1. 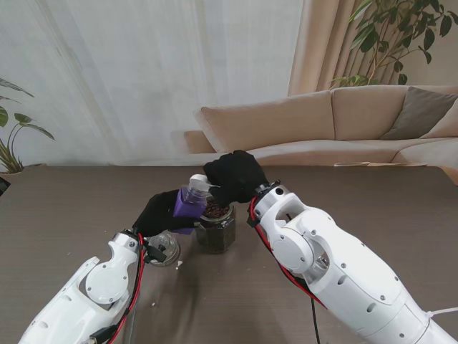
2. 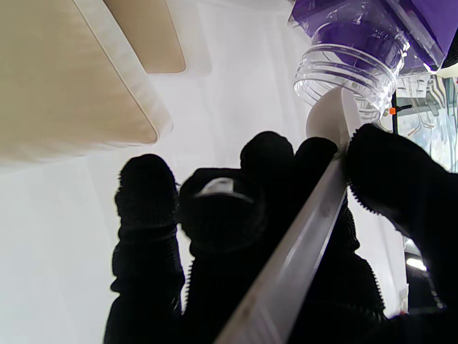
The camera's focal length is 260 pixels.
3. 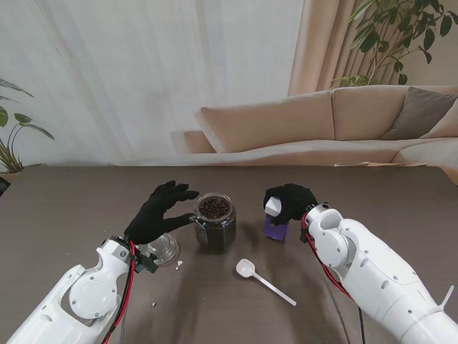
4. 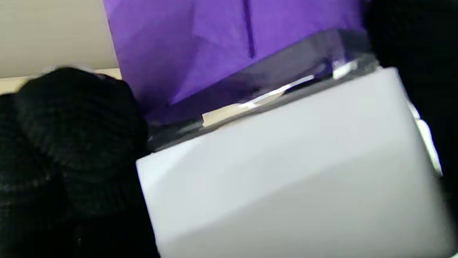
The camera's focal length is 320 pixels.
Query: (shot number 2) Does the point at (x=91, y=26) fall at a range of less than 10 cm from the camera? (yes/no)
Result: No.
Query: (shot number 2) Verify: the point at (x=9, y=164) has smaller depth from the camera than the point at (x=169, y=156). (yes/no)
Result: Yes.
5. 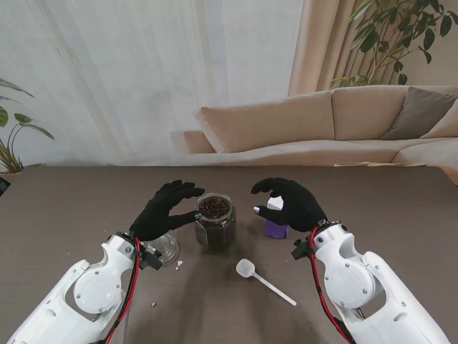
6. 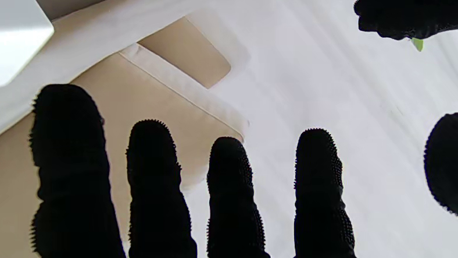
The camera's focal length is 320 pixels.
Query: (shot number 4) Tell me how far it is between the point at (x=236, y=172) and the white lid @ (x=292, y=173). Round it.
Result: The estimated distance from the white lid @ (x=292, y=173) to the point at (x=236, y=172) is 1 cm.
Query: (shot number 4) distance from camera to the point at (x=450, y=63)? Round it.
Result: The camera sees the point at (x=450, y=63) at a depth of 6 cm.
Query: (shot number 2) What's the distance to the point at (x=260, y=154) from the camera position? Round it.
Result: Seen from the camera, the point at (x=260, y=154) lies at a depth of 9 cm.
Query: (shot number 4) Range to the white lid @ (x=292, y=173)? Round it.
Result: The distance from the camera to the white lid @ (x=292, y=173) is 7 cm.
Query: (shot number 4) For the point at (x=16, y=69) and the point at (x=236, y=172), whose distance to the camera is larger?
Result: Of the two, the point at (x=16, y=69) and the point at (x=236, y=172), the farther is the point at (x=16, y=69).
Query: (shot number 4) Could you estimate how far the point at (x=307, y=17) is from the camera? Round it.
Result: The estimated depth of the point at (x=307, y=17) from the camera is 7 cm.
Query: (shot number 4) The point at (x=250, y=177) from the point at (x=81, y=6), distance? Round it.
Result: From the point at (x=250, y=177) to the point at (x=81, y=6) it is 20 cm.
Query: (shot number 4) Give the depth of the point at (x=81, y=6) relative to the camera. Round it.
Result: The z-distance from the camera to the point at (x=81, y=6) is 21 cm.
